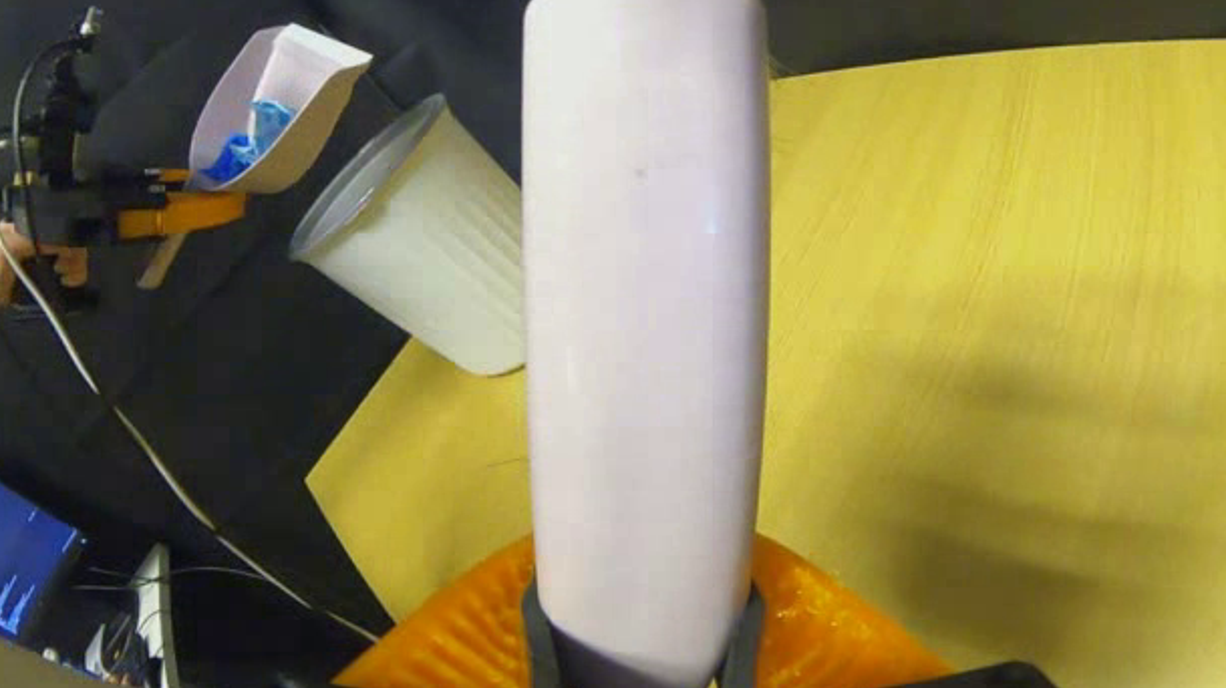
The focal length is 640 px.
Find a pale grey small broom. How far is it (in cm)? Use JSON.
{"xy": [647, 330], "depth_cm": 8.3}
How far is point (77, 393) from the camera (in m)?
0.903
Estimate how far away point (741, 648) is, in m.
0.083
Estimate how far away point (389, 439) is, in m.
0.745
